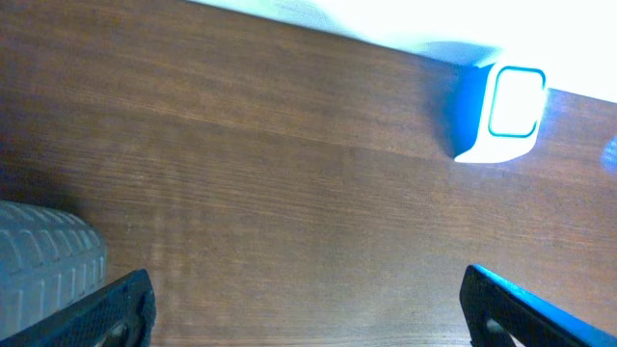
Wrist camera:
Operator: Operator check: the grey ribbed bin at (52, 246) left or right of TCP?
Robot: Left
Operator: how far ahead along the gripper direction is the grey ribbed bin
In cm, please.
Robot: Roughly 11.4 centimeters
